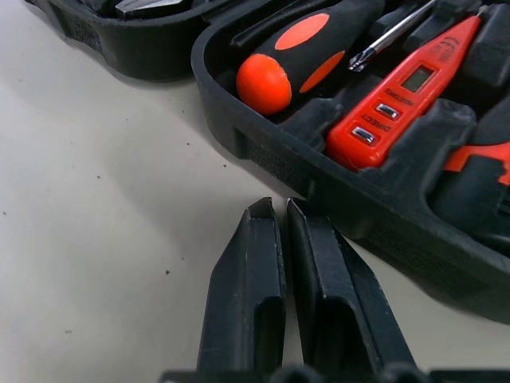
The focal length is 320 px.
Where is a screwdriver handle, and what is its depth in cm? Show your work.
Position in the image: (303, 47)
Edge pixels: (291, 23), (328, 73)
Apparent size = sqrt((328 - 291)^2 + (73 - 23)^2) = 62 px
True size ≈ 2.2 cm
Depth = focal length * true size / apparent size = 320 * 2.2 / 62 = 11.4 cm
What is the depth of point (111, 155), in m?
0.115
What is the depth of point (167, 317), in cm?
8.6
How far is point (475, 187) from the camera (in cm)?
8.5
